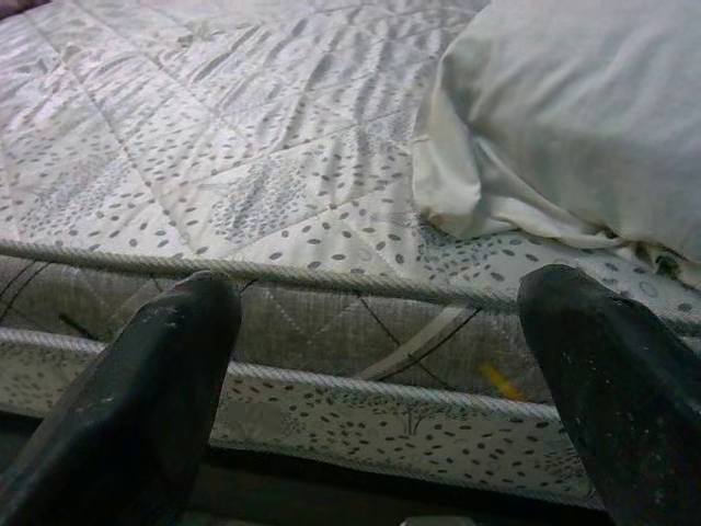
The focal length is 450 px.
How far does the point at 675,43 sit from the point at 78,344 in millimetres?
417

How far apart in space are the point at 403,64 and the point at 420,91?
0.299ft

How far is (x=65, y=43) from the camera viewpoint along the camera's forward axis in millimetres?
689

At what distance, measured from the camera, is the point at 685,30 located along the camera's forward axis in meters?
0.23

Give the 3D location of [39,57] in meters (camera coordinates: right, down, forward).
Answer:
(-0.451, -0.297, 0.643)

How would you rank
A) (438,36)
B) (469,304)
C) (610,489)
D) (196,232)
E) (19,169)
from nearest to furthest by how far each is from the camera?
1. (610,489)
2. (469,304)
3. (196,232)
4. (19,169)
5. (438,36)

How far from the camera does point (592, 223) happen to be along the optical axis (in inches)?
11.33

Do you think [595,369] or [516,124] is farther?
[516,124]

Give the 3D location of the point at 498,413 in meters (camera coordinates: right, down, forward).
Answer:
(0.096, 0.099, 0.294)

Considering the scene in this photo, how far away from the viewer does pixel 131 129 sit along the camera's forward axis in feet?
1.48

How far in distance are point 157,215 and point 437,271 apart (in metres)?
0.21

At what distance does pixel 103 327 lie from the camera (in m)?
0.32

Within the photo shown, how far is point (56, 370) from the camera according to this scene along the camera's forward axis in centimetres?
36.4

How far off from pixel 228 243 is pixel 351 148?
153 millimetres

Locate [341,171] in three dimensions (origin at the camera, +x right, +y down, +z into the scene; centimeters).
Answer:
(-1.0, -7.7, 37.5)

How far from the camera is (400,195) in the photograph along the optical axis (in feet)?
1.14

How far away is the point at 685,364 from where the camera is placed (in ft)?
0.20

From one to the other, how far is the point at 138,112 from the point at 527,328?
0.50 meters

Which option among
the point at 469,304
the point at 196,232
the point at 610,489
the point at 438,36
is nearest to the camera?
the point at 610,489

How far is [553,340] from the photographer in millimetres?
87

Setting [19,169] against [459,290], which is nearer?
[459,290]

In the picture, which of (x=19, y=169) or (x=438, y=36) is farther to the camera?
(x=438, y=36)

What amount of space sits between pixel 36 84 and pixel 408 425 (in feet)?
1.98
